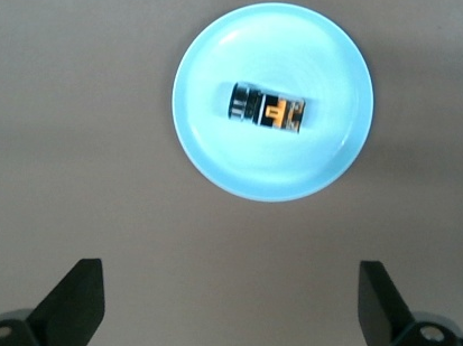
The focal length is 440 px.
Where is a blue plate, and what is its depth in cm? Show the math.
Pixel: (280, 47)
Edge pixels: (173, 102), (373, 102)
Apparent size = 373 - 173 = 200 px
True size: about 18.5 cm
Distance from the camera = focal length * true size / apparent size = 440 * 18.5 / 200 = 40.7 cm
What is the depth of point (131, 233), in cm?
45.2
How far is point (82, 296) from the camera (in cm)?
13.4
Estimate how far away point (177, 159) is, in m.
0.434
